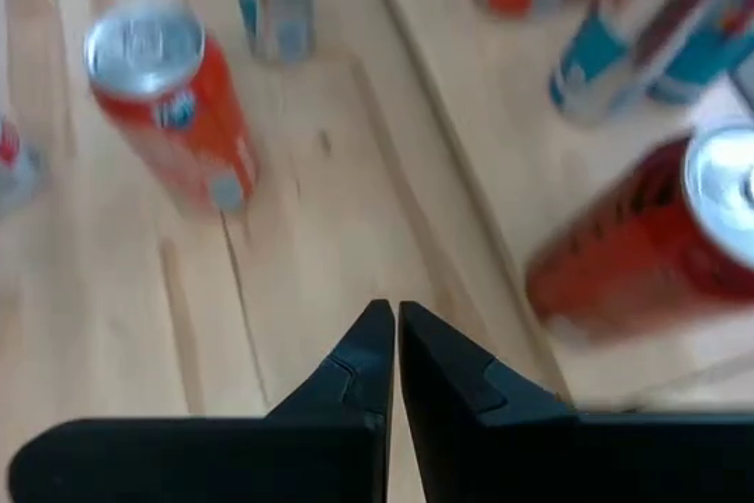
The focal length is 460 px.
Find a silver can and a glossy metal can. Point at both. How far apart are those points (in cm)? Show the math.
Silver can: at (277, 17), depth ≈ 31.0 cm
Glossy metal can: at (687, 249), depth ≈ 14.6 cm
Difference across the image ≈ 22.6 cm
Depth difference = 31.0 - 14.6 = 16.4 cm
Straight-line distance = sqrt(difference across the image^2 + depth difference^2) = sqrt(22.6^2 + 16.4^2) = 27.9 cm
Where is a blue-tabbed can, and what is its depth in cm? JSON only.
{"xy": [739, 25], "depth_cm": 23.8}
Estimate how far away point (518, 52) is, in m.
0.31
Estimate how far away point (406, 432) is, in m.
0.27
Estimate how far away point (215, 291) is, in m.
0.29
